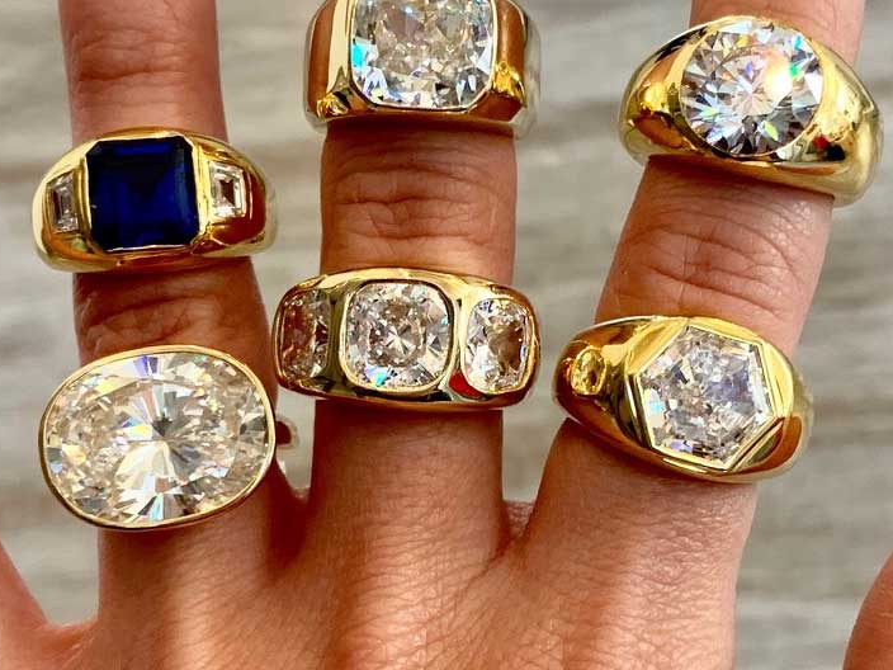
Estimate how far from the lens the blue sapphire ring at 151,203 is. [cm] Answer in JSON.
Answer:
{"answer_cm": 18.0}
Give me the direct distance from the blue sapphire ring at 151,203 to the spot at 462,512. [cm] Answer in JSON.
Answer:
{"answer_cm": 4.2}
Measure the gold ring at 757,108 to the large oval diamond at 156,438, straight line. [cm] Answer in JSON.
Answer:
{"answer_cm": 6.2}
